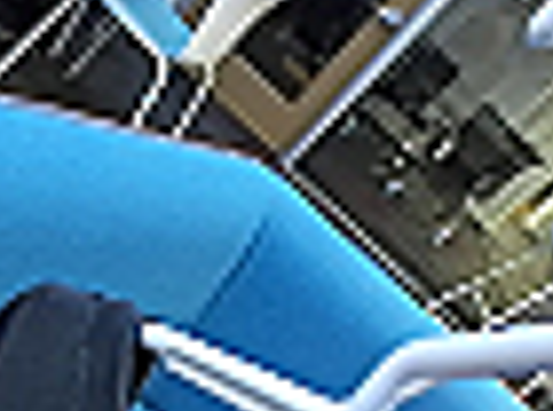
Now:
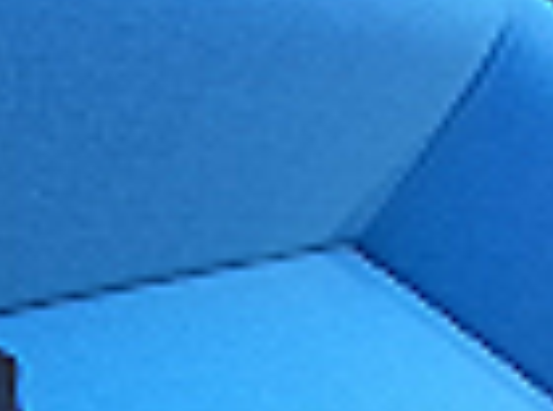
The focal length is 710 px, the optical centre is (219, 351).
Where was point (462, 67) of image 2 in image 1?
[225, 255]
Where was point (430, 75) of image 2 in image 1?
[193, 264]
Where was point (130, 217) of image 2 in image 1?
out of view
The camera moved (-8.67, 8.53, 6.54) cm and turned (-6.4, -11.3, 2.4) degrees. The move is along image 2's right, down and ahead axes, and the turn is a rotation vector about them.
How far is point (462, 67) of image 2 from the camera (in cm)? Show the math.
In image 1: (225, 255)
Lens distortion: small
Corrected for the turn = (225, 255) rotated by (6.4, 11.3, -2.4) degrees = (363, 166)
Disparity in x = 363 - 462 = -99 px
Pixels from centre = 363 - 219 = 144 px
Depth = (focal length * move right - pixels from centre * move ahead) / disparity = (710 * (-8.67) - 144 * 6.54) / (-99) = (-6155.7 - 941.76) / (-99) = -7097.46 / (-99) = 71.7 cm
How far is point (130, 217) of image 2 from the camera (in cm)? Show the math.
In image 1: out of view, so can't triangulate
Depth ≈ 55.9 cm
